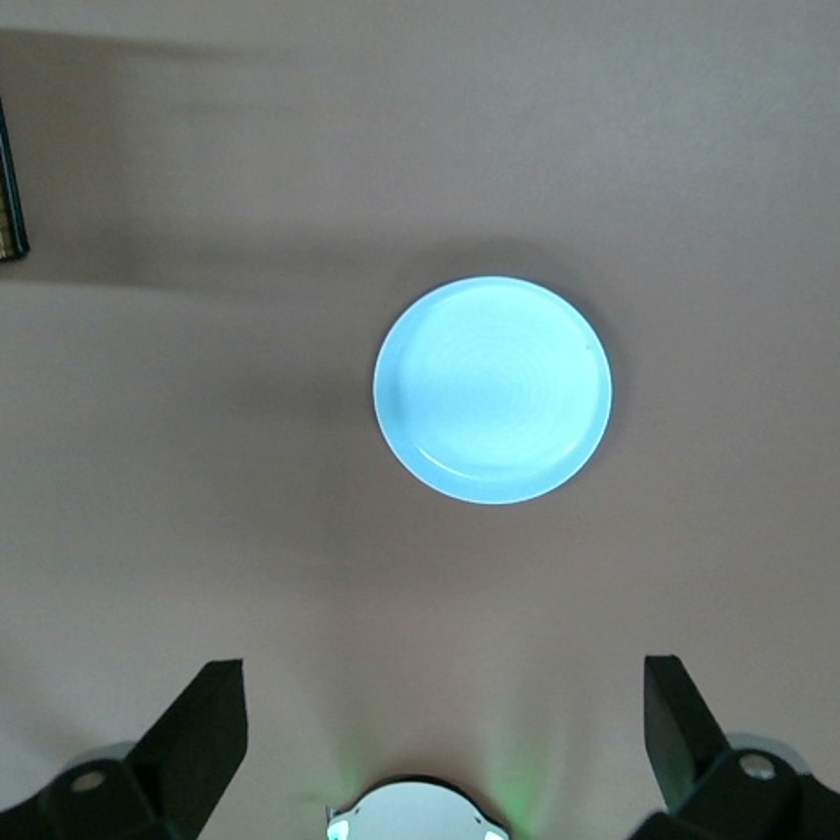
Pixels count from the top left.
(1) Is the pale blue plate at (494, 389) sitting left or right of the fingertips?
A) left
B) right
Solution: B
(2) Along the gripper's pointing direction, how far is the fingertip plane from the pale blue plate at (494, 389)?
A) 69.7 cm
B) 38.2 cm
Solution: B
